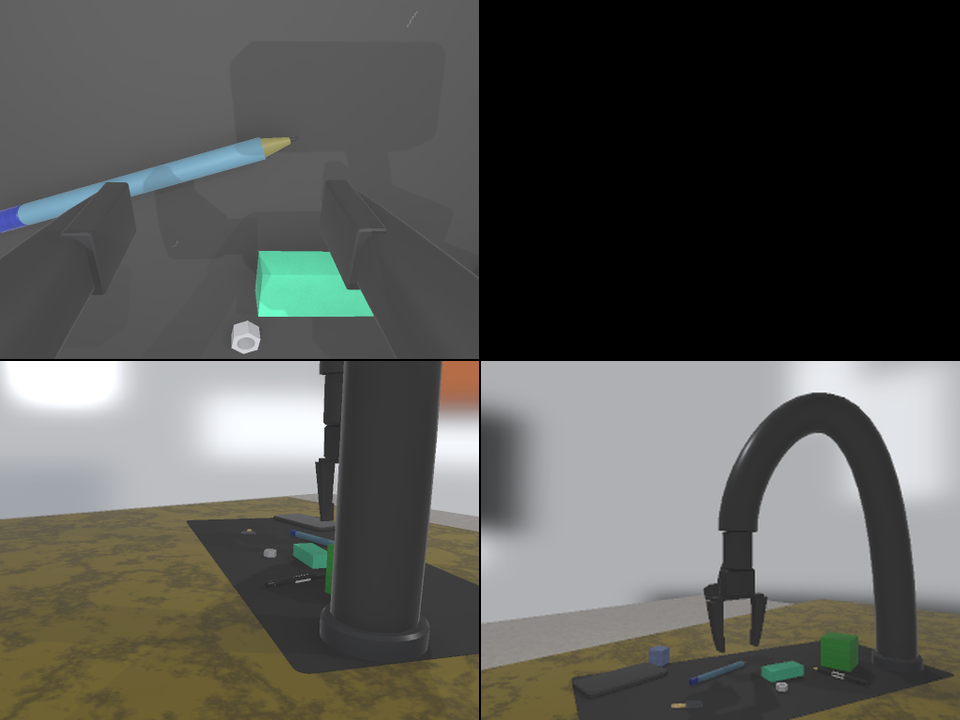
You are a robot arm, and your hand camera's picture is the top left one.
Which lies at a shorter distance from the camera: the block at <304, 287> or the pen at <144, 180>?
The pen
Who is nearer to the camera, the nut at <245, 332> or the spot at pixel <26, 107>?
The spot at pixel <26, 107>
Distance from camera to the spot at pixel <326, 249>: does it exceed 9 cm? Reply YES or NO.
YES
